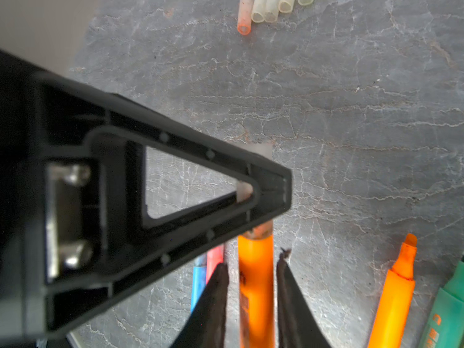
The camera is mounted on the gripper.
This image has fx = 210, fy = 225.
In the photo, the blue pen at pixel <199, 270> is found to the left of the gripper.
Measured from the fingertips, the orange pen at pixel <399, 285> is 10.8 centimeters away.
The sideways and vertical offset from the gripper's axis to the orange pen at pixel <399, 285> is 9.7 centimeters to the right and 4.3 centimeters down.
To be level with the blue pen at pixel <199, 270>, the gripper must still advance 7.0 centimeters.
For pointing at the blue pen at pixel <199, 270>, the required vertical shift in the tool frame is down.
